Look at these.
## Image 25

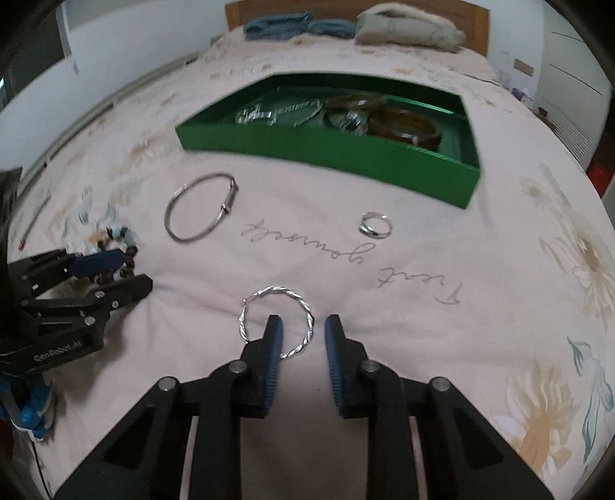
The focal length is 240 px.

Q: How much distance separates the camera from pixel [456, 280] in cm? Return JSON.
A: {"value_cm": 11}
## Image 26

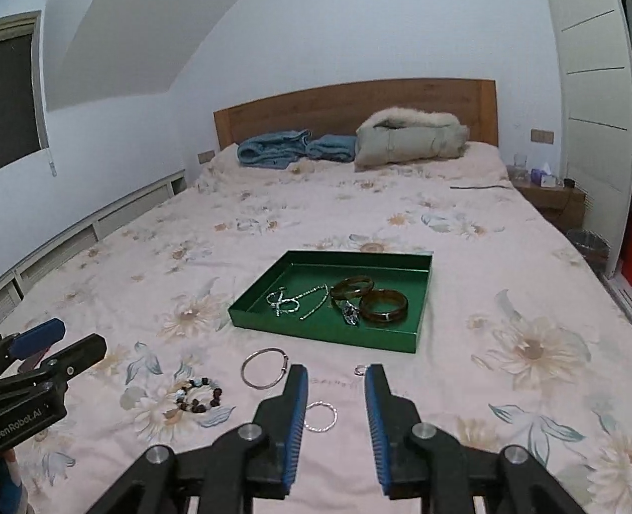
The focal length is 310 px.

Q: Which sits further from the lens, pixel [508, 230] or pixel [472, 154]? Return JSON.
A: {"value": "pixel [472, 154]"}
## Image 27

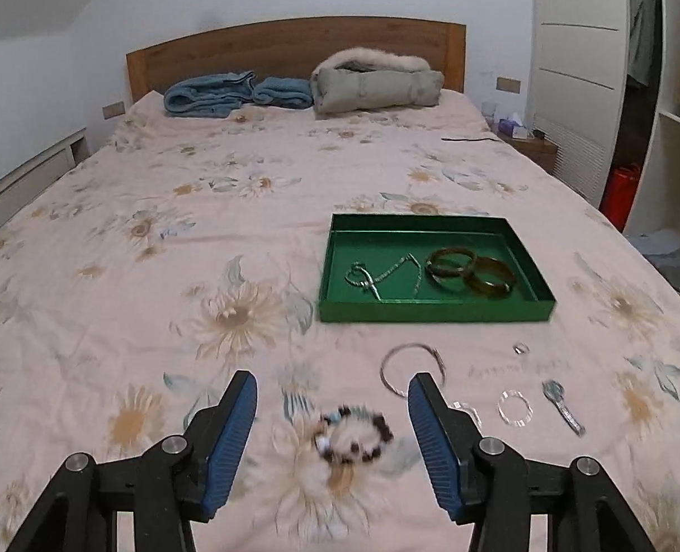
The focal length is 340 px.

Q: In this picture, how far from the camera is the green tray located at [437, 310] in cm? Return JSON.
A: {"value_cm": 38}
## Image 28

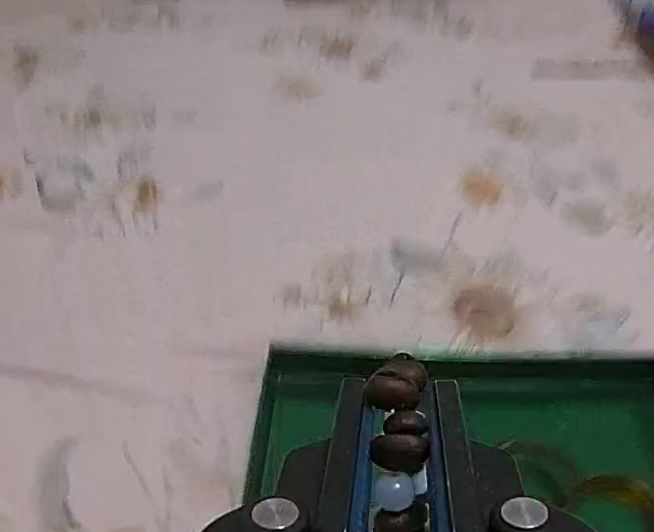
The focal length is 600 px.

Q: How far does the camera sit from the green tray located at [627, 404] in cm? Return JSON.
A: {"value_cm": 40}
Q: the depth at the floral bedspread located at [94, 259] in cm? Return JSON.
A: {"value_cm": 52}
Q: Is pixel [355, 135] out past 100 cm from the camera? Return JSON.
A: {"value": false}
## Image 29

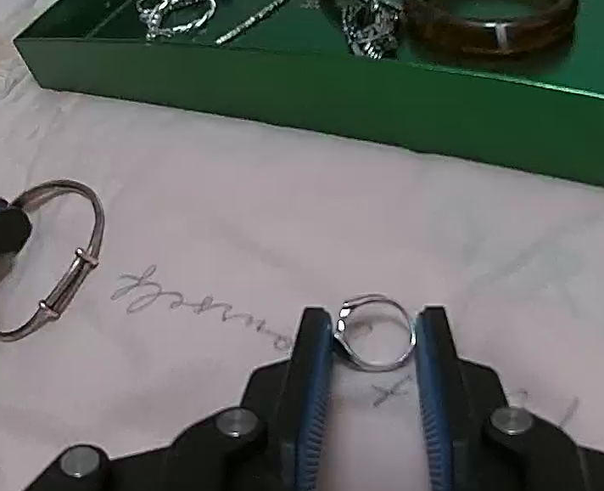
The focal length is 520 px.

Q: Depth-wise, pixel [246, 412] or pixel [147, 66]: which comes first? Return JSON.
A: {"value": "pixel [246, 412]"}
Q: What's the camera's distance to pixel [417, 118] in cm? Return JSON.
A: {"value_cm": 15}
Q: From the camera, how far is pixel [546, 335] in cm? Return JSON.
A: {"value_cm": 12}
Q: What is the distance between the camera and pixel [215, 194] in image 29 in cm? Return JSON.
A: {"value_cm": 17}
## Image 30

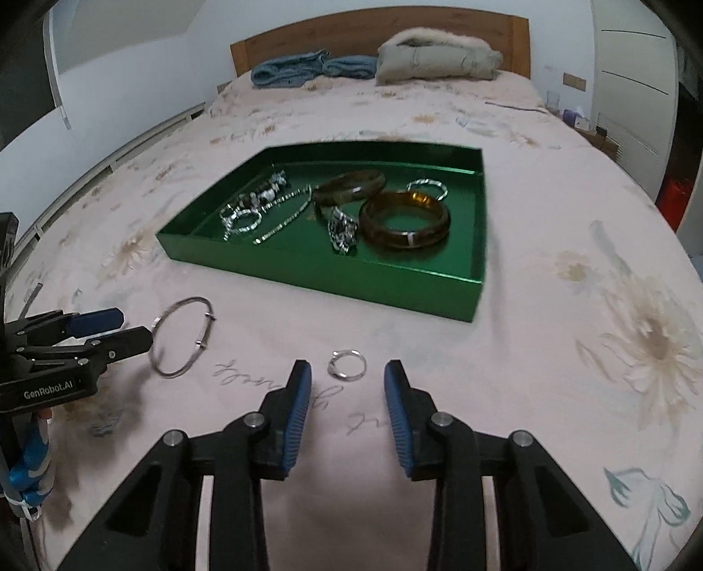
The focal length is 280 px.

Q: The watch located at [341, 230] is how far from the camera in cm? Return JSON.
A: {"value_cm": 21}
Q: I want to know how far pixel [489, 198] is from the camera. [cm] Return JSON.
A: {"value_cm": 24}
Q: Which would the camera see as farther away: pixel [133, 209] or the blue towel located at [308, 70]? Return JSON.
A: {"value": "blue towel located at [308, 70]"}
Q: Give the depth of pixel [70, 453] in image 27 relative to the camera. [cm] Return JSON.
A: {"value_cm": 24}
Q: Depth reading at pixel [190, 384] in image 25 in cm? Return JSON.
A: {"value_cm": 7}
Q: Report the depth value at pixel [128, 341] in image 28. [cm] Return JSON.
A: {"value_cm": 45}
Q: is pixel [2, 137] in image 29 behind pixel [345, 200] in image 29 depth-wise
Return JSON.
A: {"value": true}
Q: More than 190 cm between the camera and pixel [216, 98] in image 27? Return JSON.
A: {"value": false}
